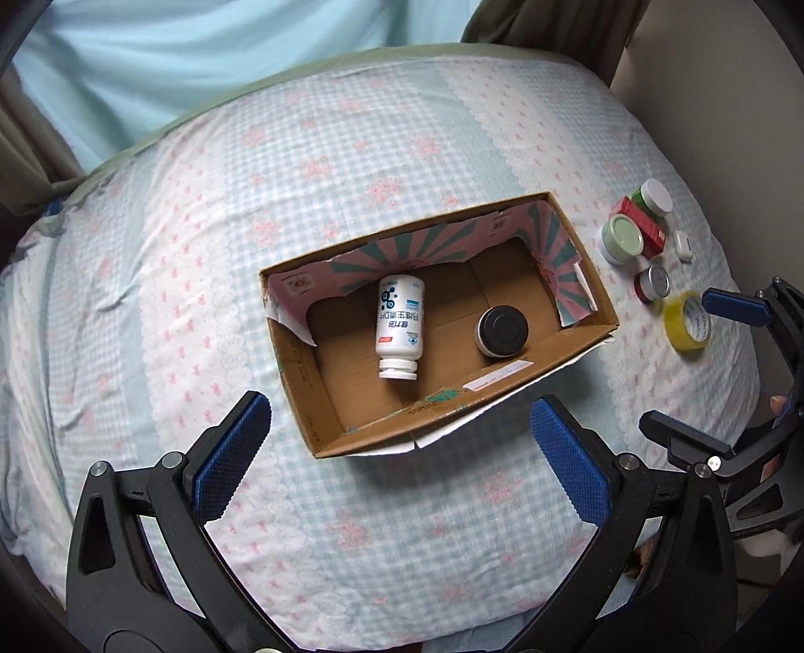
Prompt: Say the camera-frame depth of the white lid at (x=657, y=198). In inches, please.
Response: 14.3in

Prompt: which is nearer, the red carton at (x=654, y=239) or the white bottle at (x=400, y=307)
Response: the white bottle

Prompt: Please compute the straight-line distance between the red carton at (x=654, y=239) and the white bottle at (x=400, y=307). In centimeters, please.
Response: 41.5cm

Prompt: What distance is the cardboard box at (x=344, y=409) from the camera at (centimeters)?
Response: 32.1cm

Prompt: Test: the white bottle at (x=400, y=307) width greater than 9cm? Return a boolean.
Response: false

